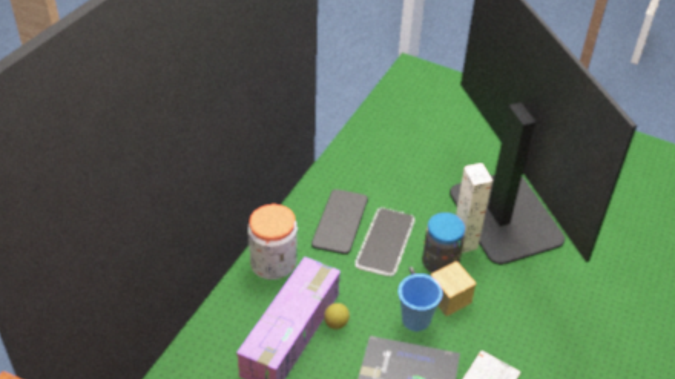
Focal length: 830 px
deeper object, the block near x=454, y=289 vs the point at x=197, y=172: the point at x=197, y=172
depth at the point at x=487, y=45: 5.1 feet
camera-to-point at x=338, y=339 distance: 4.7 feet
